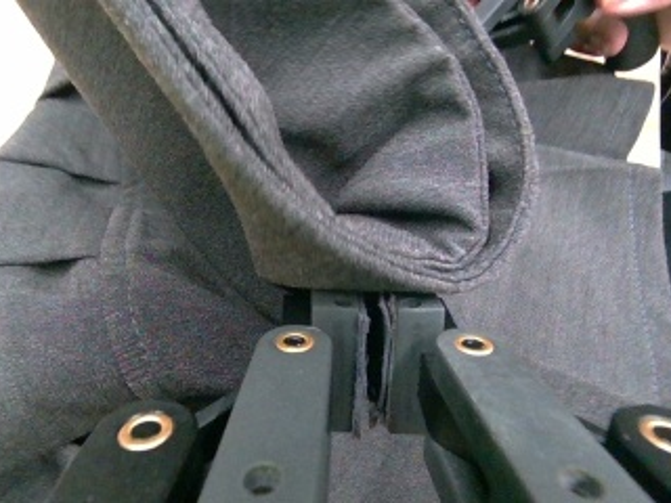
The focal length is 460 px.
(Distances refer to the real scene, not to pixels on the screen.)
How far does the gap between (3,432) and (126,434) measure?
60 millimetres

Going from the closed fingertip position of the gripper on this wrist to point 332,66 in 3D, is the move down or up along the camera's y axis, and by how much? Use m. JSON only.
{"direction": "up", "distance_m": 0.047}

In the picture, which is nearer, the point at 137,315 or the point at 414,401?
the point at 414,401

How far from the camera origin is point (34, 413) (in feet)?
0.32

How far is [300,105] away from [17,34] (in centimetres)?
19.9

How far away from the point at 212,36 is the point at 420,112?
1.78 inches

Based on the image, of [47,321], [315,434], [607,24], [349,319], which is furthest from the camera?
[607,24]

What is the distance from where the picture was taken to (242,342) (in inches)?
4.73

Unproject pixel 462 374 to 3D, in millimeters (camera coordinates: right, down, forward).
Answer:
(18, 18, 67)

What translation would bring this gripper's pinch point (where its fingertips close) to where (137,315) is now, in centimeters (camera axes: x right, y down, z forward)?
(-5.7, 0.9, 0.2)

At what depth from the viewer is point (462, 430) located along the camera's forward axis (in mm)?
64

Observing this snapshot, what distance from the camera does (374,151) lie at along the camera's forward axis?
104 mm

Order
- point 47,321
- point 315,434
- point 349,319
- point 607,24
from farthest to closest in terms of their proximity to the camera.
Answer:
point 607,24
point 47,321
point 349,319
point 315,434

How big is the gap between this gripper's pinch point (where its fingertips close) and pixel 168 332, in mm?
50

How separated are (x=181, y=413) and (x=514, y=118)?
8.6cm

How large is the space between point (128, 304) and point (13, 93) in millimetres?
139

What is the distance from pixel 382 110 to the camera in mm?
98

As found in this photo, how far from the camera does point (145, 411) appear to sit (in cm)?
6.0

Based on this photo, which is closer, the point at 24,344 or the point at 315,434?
the point at 315,434

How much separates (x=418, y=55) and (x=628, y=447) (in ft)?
0.25

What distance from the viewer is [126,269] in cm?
12.5

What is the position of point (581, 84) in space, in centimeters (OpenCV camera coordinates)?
(11.9, -8.1, 22.4)

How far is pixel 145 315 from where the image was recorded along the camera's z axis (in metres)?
0.12

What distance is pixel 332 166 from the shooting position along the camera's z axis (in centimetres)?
10.8

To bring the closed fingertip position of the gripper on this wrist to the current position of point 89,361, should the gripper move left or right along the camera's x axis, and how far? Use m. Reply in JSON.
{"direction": "left", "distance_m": 0.064}

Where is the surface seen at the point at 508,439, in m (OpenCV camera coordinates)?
(0.020, 0.022, 0.054)
